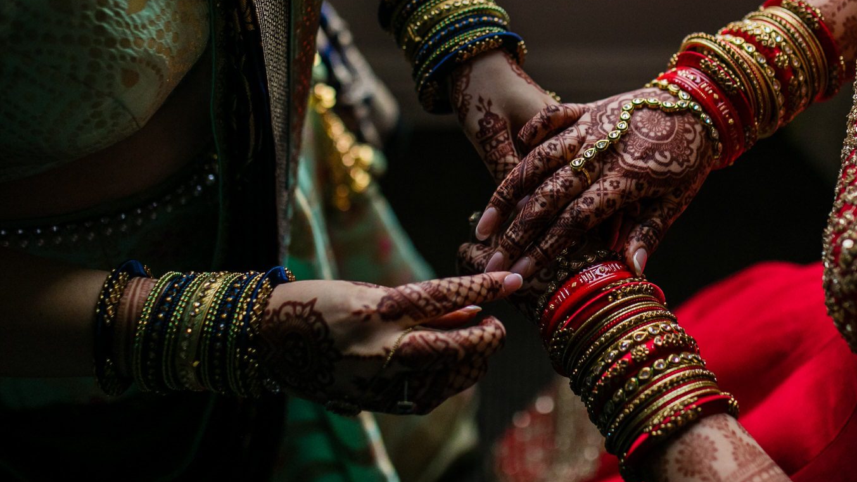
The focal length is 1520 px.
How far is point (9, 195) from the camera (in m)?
0.816
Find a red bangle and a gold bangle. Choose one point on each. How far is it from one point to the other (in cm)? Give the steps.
Red bangle: pixel (824, 45), depth: about 91.5 cm
Gold bangle: pixel (619, 346), depth: about 80.5 cm
Difference in the image plane: about 20.8 cm
Depth difference = 91.5 - 80.5 = 11.0 cm
Straight-line distance = sqrt(difference in the image plane^2 + depth difference^2) = sqrt(20.8^2 + 11.0^2) = 23.5 cm
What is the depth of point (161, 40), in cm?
78.4
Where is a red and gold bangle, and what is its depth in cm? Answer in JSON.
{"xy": [672, 427], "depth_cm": 77.8}
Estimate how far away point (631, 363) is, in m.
0.797
